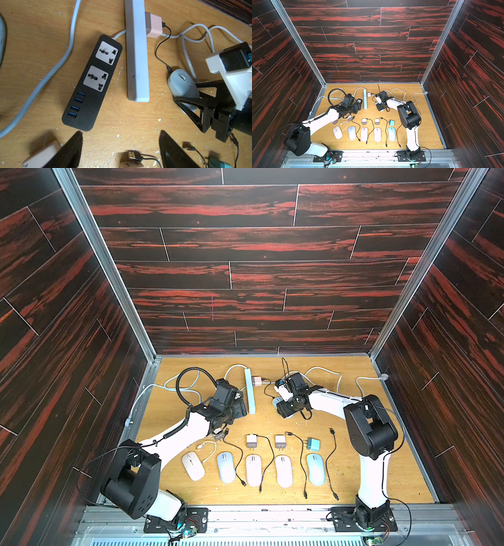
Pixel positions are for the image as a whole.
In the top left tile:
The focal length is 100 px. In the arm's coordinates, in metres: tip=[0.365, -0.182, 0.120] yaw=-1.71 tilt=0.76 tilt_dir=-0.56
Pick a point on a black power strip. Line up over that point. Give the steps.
Black power strip: pixel (93, 82)
Spot straight below the gripper: (97, 117)
Gap right in the image ≈ -0.014 m
Gap up in the image ≈ 0.058 m
Image right, in the arm's axes = (cos(yaw), sin(yaw)) = (cos(-1.71), sin(-1.71)) = (-0.139, -0.990)
Image up, in the arm's axes = (-sin(yaw), cos(yaw)) = (0.990, -0.139)
Move = gap right × image right + gap up × image up = -0.014 × (-0.139, -0.990) + 0.058 × (0.990, -0.139) = (0.059, 0.006) m
Goal = tip + move = (0.365, -0.182) + (0.059, 0.006) = (0.424, -0.176) m
Distance to move = √(0.059² + 0.006²) = 0.059 m
Lined up to begin with (within 0.02 m)? 0.059 ≥ 0.02, so no
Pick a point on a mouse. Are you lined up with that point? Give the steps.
Mouse: pixel (179, 84)
Spot straight below the gripper: (97, 117)
Gap right in the image ≈ 0.184 m
Gap up in the image ≈ 0.064 m
Image right, in the arm's axes = (cos(yaw), sin(yaw)) = (cos(-1.71), sin(-1.71)) = (-0.139, -0.990)
Image up, in the arm's axes = (-sin(yaw), cos(yaw)) = (0.990, -0.139)
Move = gap right × image right + gap up × image up = 0.184 × (-0.139, -0.990) + 0.064 × (0.990, -0.139) = (0.038, -0.191) m
Goal = tip + move = (0.365, -0.182) + (0.038, -0.191) = (0.403, -0.373) m
Distance to move = √(0.038² + (-0.191)²) = 0.195 m
Lined up (within 0.02 m)? 0.195 ≥ 0.02, so no
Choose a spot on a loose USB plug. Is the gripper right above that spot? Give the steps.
Loose USB plug: pixel (131, 155)
Spot straight below the gripper: (97, 117)
Gap right in the image ≈ 0.066 m
Gap up in the image ≈ -0.067 m
Image right, in the arm's axes = (cos(yaw), sin(yaw)) = (cos(-1.71), sin(-1.71)) = (-0.139, -0.990)
Image up, in the arm's axes = (-sin(yaw), cos(yaw)) = (0.990, -0.139)
Move = gap right × image right + gap up × image up = 0.066 × (-0.139, -0.990) + (-0.067) × (0.990, -0.139) = (-0.076, -0.056) m
Goal = tip + move = (0.365, -0.182) + (-0.076, -0.056) = (0.289, -0.238) m
Distance to move = √((-0.076)² + (-0.056)²) = 0.094 m
Lined up (within 0.02 m)? 0.094 ≥ 0.02, so no
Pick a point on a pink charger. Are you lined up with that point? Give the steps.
Pink charger: pixel (154, 25)
Spot straight below the gripper: (97, 117)
Gap right in the image ≈ 0.103 m
Gap up in the image ≈ 0.174 m
Image right, in the arm's axes = (cos(yaw), sin(yaw)) = (cos(-1.71), sin(-1.71)) = (-0.139, -0.990)
Image up, in the arm's axes = (-sin(yaw), cos(yaw)) = (0.990, -0.139)
Move = gap right × image right + gap up × image up = 0.103 × (-0.139, -0.990) + 0.174 × (0.990, -0.139) = (0.158, -0.126) m
Goal = tip + move = (0.365, -0.182) + (0.158, -0.126) = (0.523, -0.308) m
Distance to move = √(0.158² + (-0.126)²) = 0.202 m
Lined up (within 0.02 m)? 0.202 ≥ 0.02, so no
